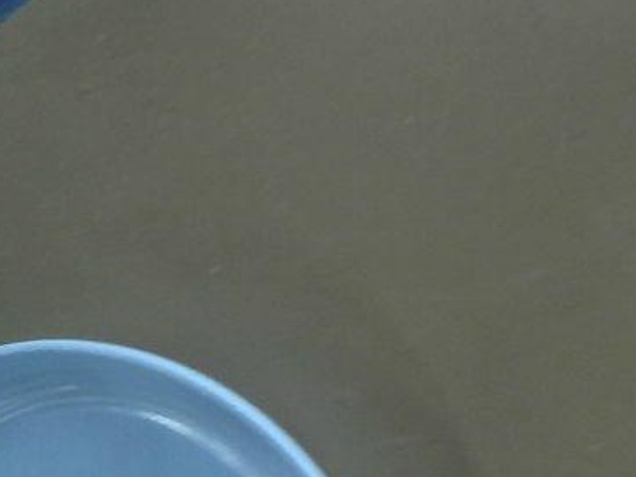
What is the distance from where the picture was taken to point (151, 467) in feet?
0.851

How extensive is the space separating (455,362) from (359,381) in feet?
0.096

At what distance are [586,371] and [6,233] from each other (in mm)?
189

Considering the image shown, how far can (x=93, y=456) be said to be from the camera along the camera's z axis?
264 mm

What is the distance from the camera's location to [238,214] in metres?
0.253

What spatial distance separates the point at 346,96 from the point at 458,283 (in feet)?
0.213

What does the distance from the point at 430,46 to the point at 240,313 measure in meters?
0.100

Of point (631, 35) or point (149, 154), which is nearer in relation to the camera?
point (631, 35)

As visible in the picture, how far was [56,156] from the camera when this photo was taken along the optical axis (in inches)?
10.42

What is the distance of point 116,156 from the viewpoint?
0.854ft

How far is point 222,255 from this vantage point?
0.254 m

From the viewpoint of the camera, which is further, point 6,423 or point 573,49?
point 6,423

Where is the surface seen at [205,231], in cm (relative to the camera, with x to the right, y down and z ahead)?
(-3.6, -0.2, 25.5)

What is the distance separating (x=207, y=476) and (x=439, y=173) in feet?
0.383

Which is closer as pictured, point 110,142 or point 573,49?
point 573,49

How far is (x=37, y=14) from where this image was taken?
0.263 meters

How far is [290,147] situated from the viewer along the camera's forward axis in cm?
24.8

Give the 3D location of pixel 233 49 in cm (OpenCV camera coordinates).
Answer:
(-2.7, -5.9, 24.9)

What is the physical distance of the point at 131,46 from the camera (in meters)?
0.256

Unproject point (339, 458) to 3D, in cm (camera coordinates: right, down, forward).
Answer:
(0.6, 6.6, 25.0)

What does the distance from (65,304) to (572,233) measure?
0.161 m
